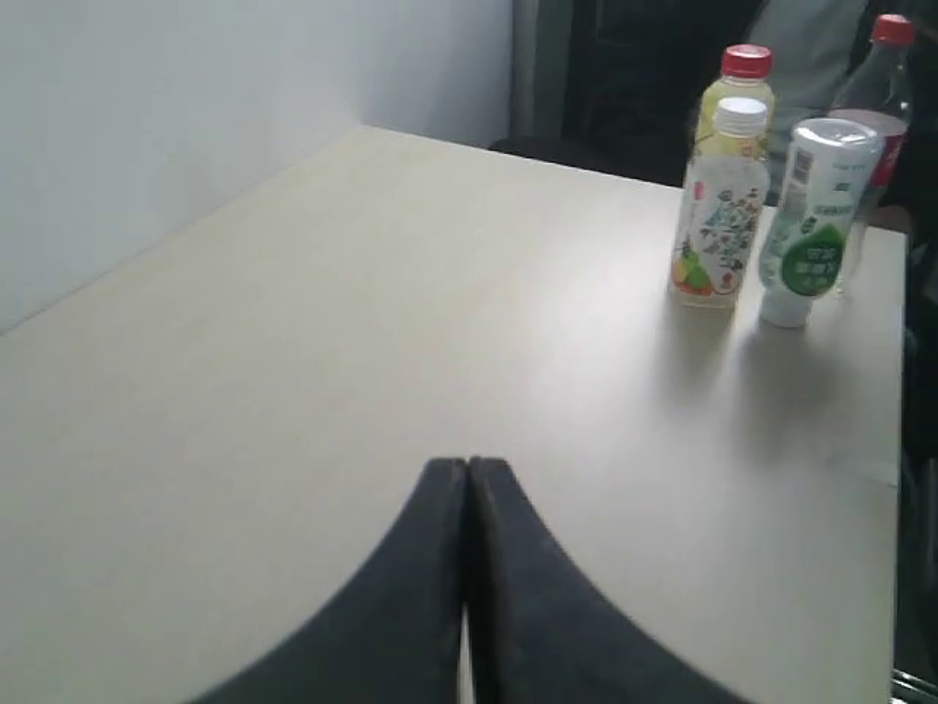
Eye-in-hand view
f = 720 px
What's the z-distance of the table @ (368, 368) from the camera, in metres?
Approximately 0.607 metres.
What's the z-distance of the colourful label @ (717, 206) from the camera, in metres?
Approximately 0.598 metres.
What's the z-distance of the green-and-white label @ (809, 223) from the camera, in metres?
Approximately 0.566 metres.
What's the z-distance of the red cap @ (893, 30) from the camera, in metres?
Approximately 0.545 metres.
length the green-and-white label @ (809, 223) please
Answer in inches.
Approximately 4.4 inches.
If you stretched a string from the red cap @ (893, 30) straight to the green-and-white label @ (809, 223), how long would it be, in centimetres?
Approximately 15.3 centimetres.
